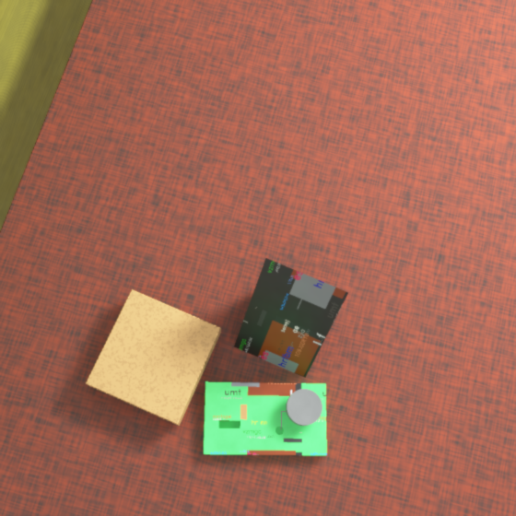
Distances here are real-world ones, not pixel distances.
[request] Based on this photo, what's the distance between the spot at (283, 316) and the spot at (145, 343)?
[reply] ~179 mm
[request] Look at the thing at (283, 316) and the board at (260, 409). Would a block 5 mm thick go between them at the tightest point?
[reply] yes
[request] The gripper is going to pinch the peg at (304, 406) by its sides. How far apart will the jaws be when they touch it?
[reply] ~45 mm
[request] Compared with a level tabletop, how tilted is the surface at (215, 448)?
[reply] ~0 degrees
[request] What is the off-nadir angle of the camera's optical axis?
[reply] ~16 degrees
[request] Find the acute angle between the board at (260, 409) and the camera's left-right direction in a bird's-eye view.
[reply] ~1 degree
